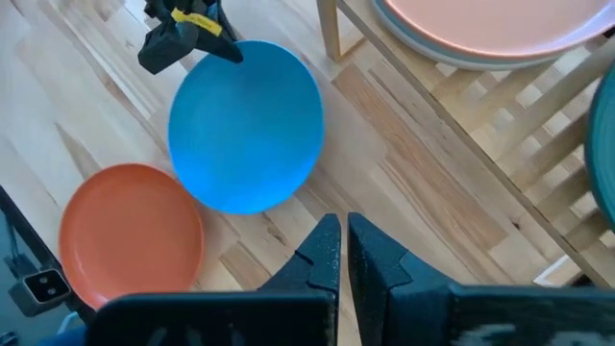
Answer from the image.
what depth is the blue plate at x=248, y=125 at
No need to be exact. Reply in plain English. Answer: Estimated at 15 in.
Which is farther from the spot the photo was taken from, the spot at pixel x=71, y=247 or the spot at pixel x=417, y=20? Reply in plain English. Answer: Looks like the spot at pixel x=71, y=247.
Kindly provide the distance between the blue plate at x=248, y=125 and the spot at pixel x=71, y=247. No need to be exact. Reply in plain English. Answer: It comes to 11 in.
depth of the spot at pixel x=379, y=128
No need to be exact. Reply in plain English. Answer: 16 in.
